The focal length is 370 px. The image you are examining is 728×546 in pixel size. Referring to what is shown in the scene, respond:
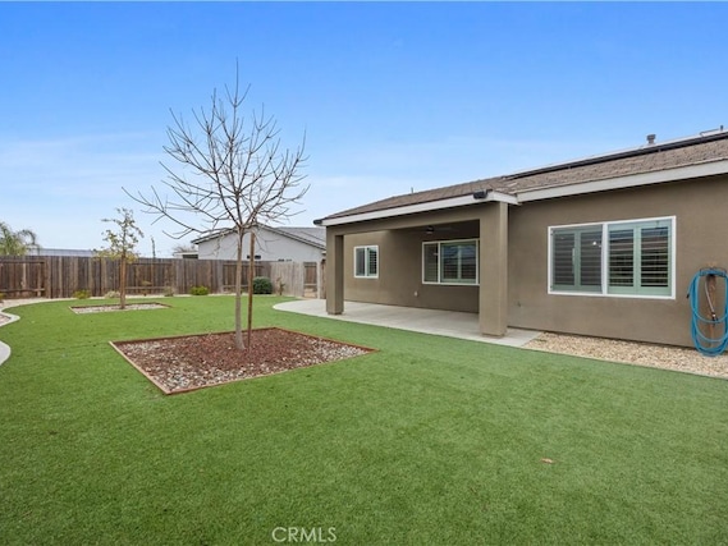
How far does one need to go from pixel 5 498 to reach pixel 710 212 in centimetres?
952

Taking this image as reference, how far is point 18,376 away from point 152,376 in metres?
1.69

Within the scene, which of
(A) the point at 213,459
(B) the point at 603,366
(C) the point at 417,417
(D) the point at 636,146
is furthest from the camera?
(D) the point at 636,146

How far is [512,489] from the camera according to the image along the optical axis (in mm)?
2535

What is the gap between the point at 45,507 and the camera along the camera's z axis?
2.12 metres

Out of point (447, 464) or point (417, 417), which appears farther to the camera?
point (417, 417)

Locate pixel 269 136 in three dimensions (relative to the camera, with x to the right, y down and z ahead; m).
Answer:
(-1.71, -2.46, 6.58)

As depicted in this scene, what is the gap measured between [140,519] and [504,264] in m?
7.45

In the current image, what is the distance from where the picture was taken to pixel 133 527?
1999 millimetres

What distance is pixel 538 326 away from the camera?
343 inches

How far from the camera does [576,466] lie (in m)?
2.87

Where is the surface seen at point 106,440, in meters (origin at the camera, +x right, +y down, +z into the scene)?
(-2.14, 1.39, 2.97)

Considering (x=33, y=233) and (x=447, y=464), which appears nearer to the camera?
(x=447, y=464)

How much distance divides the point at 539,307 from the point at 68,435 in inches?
341

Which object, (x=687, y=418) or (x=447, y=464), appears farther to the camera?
(x=687, y=418)

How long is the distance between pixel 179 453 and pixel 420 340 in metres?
5.42

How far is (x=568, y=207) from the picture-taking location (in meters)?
8.16

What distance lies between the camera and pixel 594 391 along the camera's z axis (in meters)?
4.63

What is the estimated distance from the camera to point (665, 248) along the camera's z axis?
703cm

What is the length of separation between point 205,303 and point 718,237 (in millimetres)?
14816

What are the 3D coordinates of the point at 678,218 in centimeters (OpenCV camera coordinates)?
(560, -98, 688)

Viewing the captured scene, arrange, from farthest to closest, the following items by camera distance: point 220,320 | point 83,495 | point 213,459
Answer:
point 220,320, point 213,459, point 83,495

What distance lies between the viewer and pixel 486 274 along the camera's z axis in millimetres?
8145
